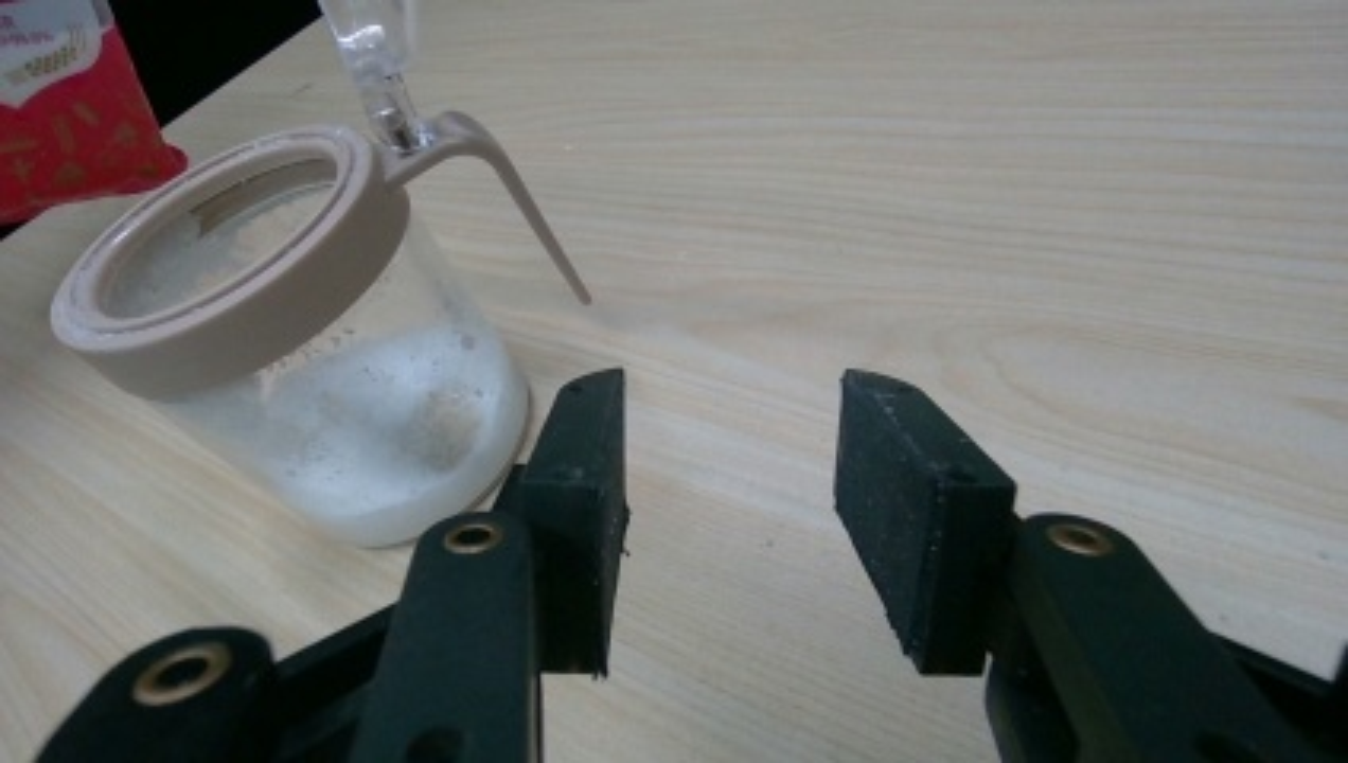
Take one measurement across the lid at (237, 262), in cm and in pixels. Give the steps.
True size ≈ 7.0 cm
Endpoints: (89, 361), (380, 167)
Size in pixels = √((380 - 89)² + (361 - 167)²) = 350 px
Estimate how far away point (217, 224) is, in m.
0.188
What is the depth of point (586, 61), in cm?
38.3
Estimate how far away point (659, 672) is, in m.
0.160
